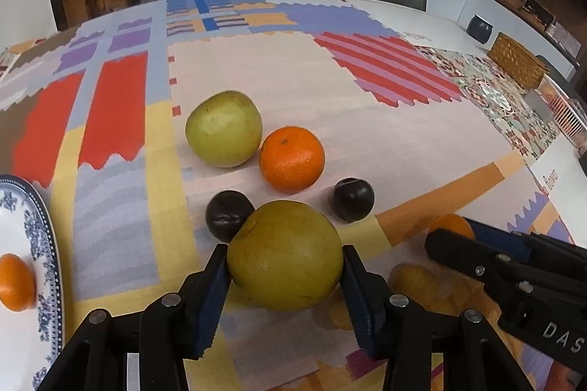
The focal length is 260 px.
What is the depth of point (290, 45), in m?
0.297
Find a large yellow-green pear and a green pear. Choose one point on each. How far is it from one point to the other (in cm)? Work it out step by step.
Large yellow-green pear: at (285, 260), depth ≈ 9.3 cm
Green pear: at (224, 128), depth ≈ 14.6 cm
Difference in the image plane ≈ 6.9 cm
Depth difference = 14.6 - 9.3 = 5.3 cm
Straight-line distance = √(difference in the image plane² + depth difference²) = √(6.9² + 5.3²) = 8.7 cm
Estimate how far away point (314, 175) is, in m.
0.158
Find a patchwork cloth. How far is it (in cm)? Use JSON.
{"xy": [244, 64], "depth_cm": 25.7}
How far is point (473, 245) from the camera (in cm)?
10.3
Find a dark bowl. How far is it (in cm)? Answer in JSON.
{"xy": [479, 27], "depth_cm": 59.6}
